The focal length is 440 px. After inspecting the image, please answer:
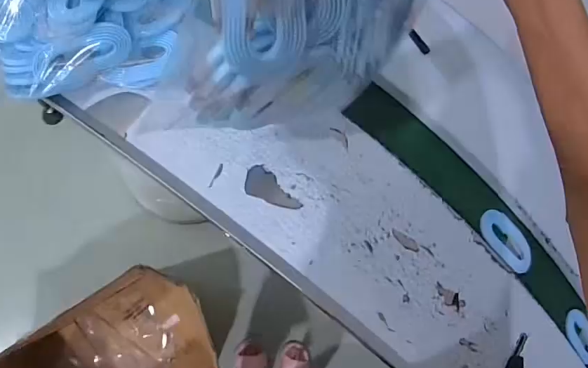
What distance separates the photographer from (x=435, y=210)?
0.585m

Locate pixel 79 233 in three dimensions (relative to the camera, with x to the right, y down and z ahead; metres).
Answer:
(-0.656, 0.144, 1.215)

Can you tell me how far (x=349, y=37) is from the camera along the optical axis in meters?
0.334

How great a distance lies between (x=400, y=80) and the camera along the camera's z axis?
642 millimetres

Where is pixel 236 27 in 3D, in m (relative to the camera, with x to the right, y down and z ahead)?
(-0.032, -0.104, 0.275)

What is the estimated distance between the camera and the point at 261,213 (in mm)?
516

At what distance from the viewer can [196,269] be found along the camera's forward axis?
1.283 m

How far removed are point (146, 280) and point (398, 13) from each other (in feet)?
3.617

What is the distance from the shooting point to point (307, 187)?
54.1 cm

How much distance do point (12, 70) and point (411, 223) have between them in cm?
53.4

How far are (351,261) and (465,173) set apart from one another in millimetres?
363

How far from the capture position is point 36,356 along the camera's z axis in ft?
3.342

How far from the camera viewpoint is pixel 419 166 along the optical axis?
31.46 inches

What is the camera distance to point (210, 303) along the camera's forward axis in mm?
1277

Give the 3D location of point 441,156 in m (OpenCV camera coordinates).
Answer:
(0.277, -0.058, 0.780)
